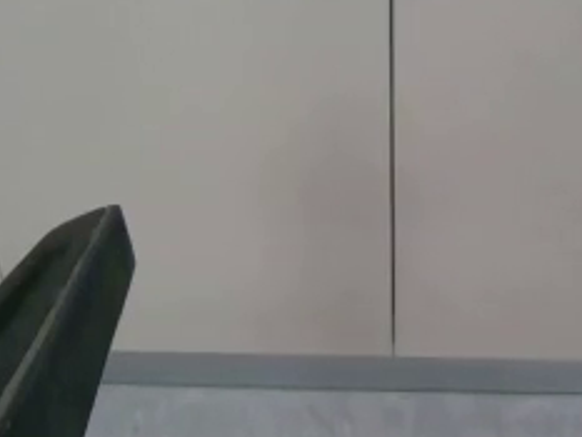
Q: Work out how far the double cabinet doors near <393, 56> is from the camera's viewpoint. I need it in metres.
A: Around 0.683 m.
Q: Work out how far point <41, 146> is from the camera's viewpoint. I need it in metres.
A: Somewhere near 0.778 m.
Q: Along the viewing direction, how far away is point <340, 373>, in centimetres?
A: Roughly 102.2 cm.
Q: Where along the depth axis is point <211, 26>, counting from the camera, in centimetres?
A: Roughly 68.6 cm.
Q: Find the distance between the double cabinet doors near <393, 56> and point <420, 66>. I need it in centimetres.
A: 2.5 cm
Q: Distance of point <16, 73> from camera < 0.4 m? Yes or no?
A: No
